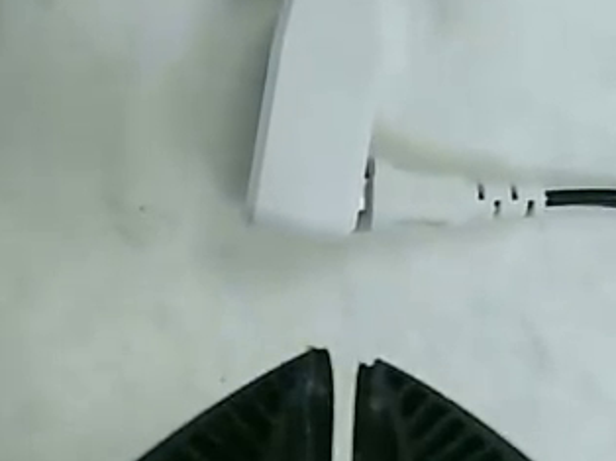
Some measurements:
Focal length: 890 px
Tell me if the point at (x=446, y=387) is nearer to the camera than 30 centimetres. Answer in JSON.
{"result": true}
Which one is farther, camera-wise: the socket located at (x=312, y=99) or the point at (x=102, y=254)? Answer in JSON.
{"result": "point at (x=102, y=254)"}
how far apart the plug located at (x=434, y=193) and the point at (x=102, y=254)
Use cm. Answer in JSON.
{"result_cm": 8.0}
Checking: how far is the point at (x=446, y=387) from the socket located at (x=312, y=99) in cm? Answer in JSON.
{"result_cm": 7.8}
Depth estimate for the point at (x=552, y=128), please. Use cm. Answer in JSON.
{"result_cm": 18.9}
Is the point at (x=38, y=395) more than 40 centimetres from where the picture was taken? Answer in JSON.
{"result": false}
